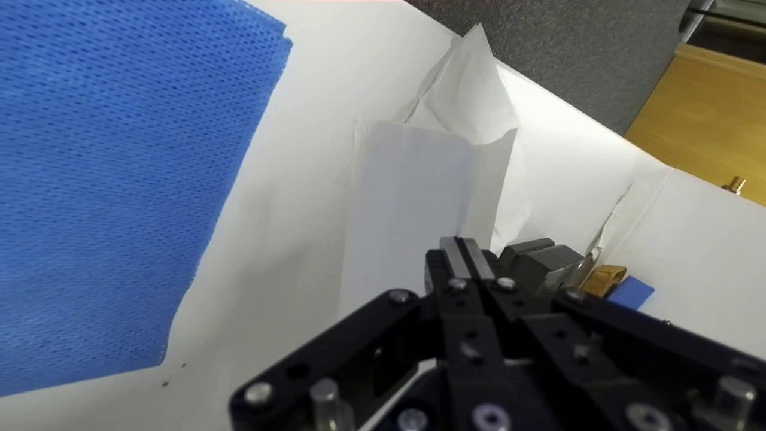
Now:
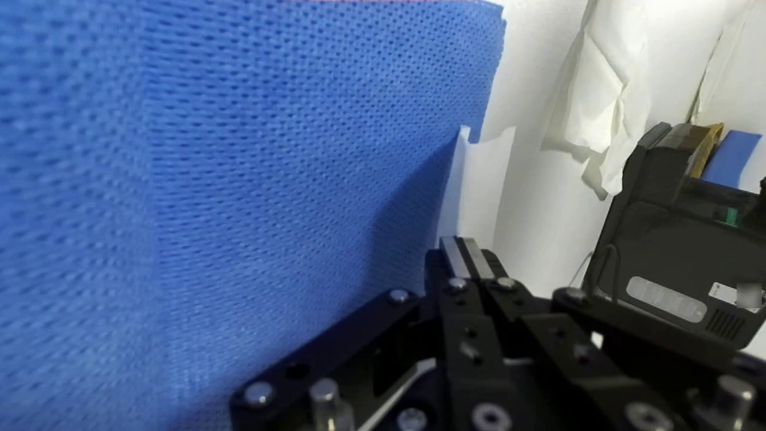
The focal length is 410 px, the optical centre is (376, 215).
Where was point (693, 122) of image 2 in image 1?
[594, 255]
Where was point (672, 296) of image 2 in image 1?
hidden
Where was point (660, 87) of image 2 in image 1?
[546, 202]
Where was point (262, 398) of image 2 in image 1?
on the gripper
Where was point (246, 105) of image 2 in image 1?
out of view
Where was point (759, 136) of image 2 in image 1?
[652, 290]
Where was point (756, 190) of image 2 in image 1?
hidden
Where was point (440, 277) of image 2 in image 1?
on the gripper
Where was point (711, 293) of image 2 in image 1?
hidden
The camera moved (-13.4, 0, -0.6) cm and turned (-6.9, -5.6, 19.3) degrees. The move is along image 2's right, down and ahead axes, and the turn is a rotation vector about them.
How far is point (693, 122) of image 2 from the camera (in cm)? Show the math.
Same point in image 1: (594, 255)
Lens distortion: small
Without the rotation = (594, 255) rotated by (6.9, 5.6, -19.3) degrees = (642, 121)
Shift in x = 642 - 693 = -51 px
Pixels from centre = 642 - 376 = 266 px
Depth = (focal length * move right - pixels from centre * move ahead) / shift = (410 * (-13.4) - 266 * (-0.6)) / (-51) = (-5494 - (-159.6)) / (-51) = -5334.4 / (-51) = 104.6 cm
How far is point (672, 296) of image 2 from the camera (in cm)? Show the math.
Same point in image 1: hidden, so can't triangulate
Estimated depth: about 66.3 cm
